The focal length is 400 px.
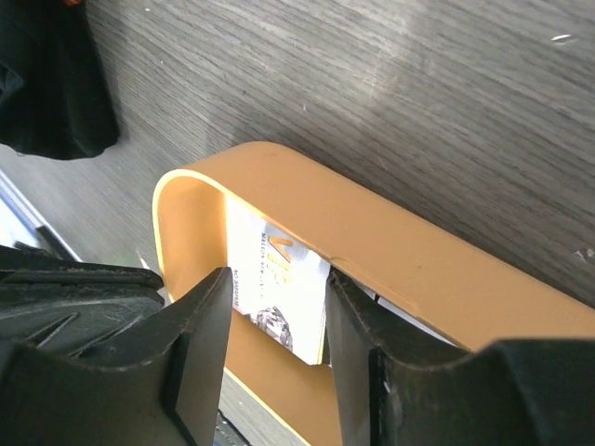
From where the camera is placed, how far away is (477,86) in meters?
0.105

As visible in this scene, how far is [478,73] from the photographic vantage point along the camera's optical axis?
104 millimetres

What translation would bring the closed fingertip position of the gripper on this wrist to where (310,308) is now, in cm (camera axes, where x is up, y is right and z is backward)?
(-1.4, 1.3, -0.9)

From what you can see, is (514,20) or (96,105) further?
(96,105)

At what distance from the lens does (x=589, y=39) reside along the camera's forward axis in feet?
0.286

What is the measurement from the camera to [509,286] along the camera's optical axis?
11.1cm

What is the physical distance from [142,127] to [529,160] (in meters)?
0.189

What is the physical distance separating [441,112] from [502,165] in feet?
0.072

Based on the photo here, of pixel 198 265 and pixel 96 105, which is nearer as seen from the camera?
pixel 198 265

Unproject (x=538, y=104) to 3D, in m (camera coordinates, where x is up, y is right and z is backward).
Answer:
(0.029, 0.058, -0.098)

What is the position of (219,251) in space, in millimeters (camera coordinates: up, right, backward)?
(-13, -37, -188)

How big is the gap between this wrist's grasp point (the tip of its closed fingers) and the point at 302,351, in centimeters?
4.5

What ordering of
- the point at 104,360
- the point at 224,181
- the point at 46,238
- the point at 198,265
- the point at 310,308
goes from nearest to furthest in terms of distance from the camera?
1. the point at 104,360
2. the point at 224,181
3. the point at 310,308
4. the point at 198,265
5. the point at 46,238

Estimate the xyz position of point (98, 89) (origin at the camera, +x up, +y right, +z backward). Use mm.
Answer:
(74, -111, -220)

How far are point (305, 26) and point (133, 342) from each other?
0.350 ft

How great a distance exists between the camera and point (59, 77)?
20.4 cm

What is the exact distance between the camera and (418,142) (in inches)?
4.81

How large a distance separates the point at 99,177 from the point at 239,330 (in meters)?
0.178

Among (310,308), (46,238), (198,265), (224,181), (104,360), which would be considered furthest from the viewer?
(46,238)

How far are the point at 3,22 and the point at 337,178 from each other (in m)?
0.161

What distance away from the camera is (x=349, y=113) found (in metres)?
0.133

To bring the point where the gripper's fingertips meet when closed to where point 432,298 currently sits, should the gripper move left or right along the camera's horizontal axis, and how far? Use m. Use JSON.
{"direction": "right", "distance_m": 0.043}

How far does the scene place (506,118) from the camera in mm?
104

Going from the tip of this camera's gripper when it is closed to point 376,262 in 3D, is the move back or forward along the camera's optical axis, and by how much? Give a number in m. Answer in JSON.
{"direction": "back", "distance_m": 0.037}

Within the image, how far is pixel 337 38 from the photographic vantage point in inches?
4.88

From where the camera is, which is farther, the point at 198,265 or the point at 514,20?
the point at 198,265

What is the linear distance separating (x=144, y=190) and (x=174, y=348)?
0.199 metres
